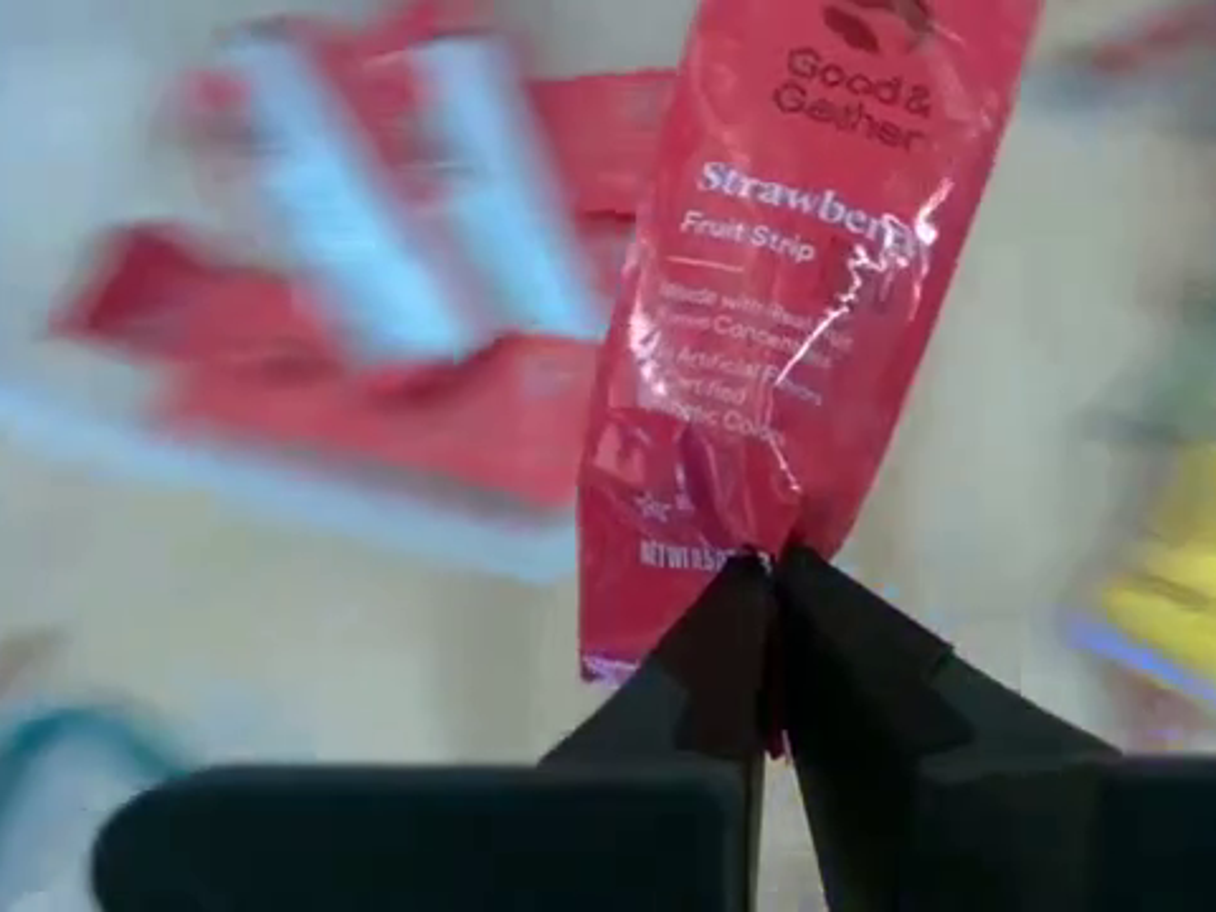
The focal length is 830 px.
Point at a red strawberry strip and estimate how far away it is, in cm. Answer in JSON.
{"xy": [786, 305], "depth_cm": 9.8}
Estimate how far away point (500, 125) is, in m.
0.25
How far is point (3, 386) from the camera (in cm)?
29.2
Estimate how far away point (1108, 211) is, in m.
0.23
